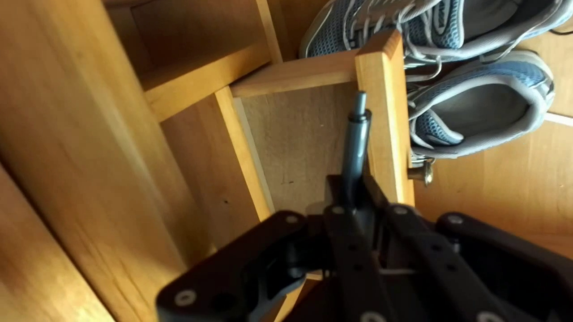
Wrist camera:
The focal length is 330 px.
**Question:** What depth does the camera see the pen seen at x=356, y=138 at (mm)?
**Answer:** 146 millimeters

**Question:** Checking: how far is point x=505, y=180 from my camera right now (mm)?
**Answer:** 418 millimeters

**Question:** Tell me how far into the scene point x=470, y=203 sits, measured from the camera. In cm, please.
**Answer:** 45.3 centimeters

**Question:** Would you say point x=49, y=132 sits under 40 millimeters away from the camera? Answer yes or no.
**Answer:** no

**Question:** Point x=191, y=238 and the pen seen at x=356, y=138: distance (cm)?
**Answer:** 8.0 centimeters

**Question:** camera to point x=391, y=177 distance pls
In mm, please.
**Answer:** 220 millimeters

